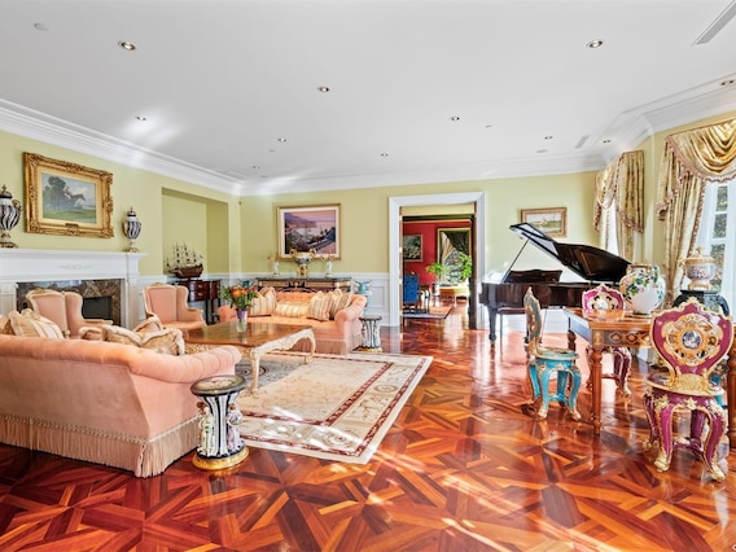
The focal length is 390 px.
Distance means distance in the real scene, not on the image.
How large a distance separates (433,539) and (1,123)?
613 centimetres

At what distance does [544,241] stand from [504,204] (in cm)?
260

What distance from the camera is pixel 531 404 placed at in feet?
11.1

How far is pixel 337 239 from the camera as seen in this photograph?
27.1 ft

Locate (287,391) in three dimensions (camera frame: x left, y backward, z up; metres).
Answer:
(0.79, -3.77, -1.13)

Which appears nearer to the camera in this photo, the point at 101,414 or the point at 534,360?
the point at 101,414

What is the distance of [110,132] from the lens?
525 cm

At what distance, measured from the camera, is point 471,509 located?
6.51 ft

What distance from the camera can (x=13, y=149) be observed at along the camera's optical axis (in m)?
4.67

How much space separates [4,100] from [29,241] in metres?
1.63

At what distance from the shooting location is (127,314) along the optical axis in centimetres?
599

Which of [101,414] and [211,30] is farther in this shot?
[211,30]

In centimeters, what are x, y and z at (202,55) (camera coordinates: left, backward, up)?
(142, -332, 189)

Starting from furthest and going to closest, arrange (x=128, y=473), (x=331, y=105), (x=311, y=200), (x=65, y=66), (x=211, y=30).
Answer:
(x=311, y=200)
(x=331, y=105)
(x=65, y=66)
(x=211, y=30)
(x=128, y=473)

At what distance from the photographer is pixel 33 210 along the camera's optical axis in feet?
15.9

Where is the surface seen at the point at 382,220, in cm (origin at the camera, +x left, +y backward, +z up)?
(-30, -798, 113)

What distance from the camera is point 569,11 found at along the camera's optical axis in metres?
2.76

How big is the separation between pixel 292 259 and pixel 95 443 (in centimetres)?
630

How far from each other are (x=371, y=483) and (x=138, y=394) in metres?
1.44

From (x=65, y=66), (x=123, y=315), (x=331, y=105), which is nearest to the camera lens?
(x=65, y=66)

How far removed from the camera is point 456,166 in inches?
288

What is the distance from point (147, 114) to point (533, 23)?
425 cm

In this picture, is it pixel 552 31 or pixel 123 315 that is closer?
pixel 552 31
